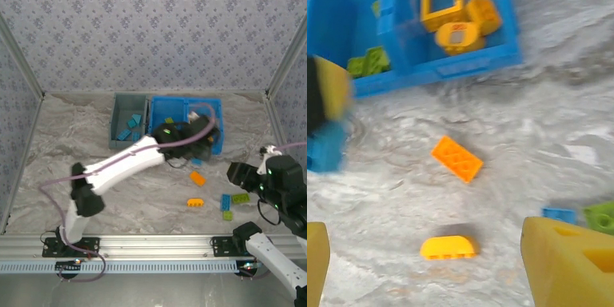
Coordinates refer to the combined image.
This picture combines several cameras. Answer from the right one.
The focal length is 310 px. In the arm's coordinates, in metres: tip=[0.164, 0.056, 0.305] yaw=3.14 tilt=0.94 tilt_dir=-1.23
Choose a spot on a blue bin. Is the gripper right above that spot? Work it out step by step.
Blue bin: at (427, 74)
Where the gripper would land: (540, 246)
Error right in the image: about -0.103 m
Error up in the image: about 0.216 m
Image right, in the arm's axes = (cos(yaw), sin(yaw)) = (cos(3.14), sin(3.14)) = (-1.000, 0.002)
Image up, in the arm's axes = (-sin(yaw), cos(yaw)) = (-0.002, -1.000)
Move = error right * image right + error up * image up = -0.103 * (-1.000, 0.002) + 0.216 * (-0.002, -1.000) = (0.103, -0.216) m
Target = tip + move = (0.164, 0.056) + (0.103, -0.216) = (0.267, -0.160) m
Length of the move = sqrt(0.103^2 + (-0.216)^2) = 0.239 m
Lined up (within 0.02 m)? 0.239 >= 0.02, so no
